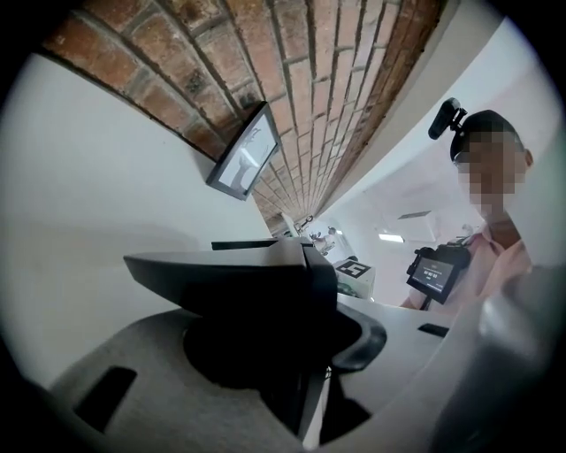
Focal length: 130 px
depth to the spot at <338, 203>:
1926 millimetres
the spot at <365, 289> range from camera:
180 millimetres
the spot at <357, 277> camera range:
198 millimetres
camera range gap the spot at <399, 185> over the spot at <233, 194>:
1901 millimetres
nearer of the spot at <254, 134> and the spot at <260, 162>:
the spot at <254, 134>
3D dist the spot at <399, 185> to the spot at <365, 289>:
3192 millimetres
